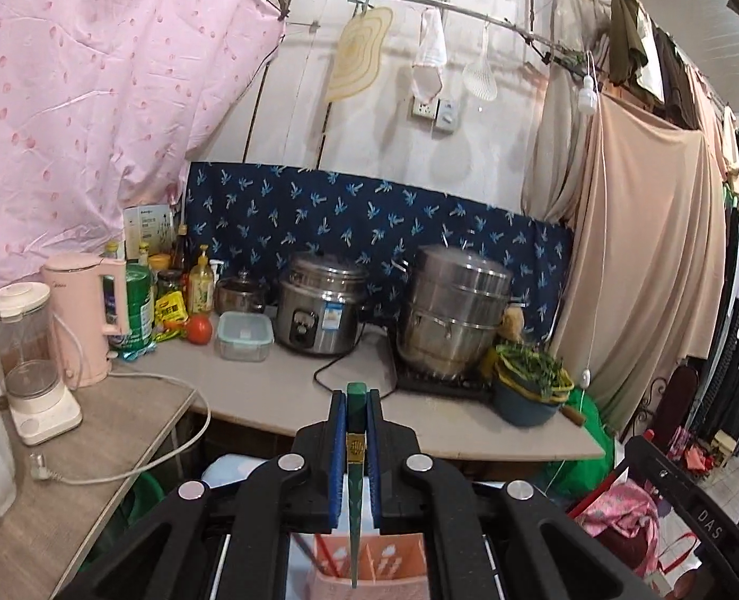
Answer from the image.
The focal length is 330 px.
Is the spot at pixel (x=406, y=77) less than 47 cm from the camera?

no

How far is the spot at pixel (x=119, y=142) from where the picture was taken, in cm?

Its depth is about 59.8 cm.

Depth estimate for the spot at pixel (x=256, y=232), please. (in cm)

Its depth is about 107.6 cm.

How far into the scene is the spot at pixel (x=98, y=184), counting from the camera, in cm?

The camera is 55.6 cm from the spot at pixel (x=98, y=184).

